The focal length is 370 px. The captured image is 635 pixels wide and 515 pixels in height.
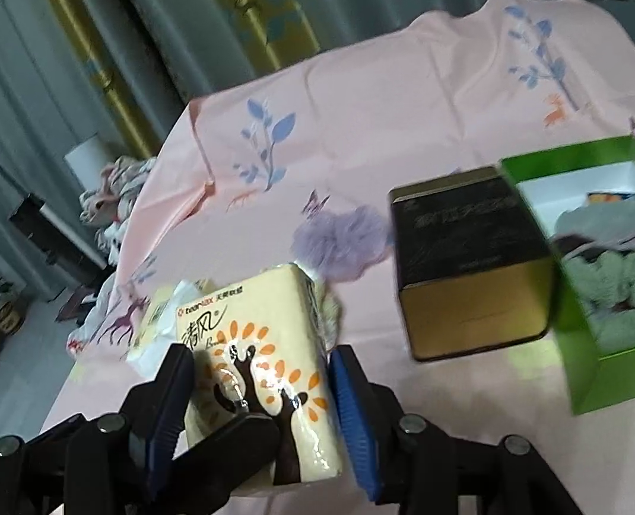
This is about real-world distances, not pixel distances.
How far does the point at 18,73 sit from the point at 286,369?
5.601 ft

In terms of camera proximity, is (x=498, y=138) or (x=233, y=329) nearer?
(x=233, y=329)

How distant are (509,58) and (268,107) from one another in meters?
0.47

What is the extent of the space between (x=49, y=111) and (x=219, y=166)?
3.394 ft

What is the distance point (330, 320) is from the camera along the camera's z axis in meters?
0.36

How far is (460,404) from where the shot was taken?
24.8cm

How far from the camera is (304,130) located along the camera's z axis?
662mm

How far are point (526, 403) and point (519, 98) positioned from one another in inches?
20.21

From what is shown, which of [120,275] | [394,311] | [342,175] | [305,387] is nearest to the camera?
[305,387]

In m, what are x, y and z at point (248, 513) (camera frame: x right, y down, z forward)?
(-0.045, 0.197, 0.226)

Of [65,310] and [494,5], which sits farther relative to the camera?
[65,310]

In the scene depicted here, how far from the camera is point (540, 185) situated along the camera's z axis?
0.36 m

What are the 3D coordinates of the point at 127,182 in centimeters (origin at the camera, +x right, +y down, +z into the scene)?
(-44.6, -18.2, 77.0)

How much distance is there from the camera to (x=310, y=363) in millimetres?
105

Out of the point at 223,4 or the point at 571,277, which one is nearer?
the point at 571,277

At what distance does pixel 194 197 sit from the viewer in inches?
29.69

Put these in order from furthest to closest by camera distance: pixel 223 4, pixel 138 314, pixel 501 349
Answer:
1. pixel 223 4
2. pixel 138 314
3. pixel 501 349

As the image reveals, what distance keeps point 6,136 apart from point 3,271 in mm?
1096

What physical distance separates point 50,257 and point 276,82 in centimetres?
116.3

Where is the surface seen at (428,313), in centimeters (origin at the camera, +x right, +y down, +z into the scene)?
(8.2, 4.0, 25.7)

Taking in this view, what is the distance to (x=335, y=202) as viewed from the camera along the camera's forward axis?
53.8 cm

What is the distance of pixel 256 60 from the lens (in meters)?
1.02

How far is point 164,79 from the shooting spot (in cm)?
107.6
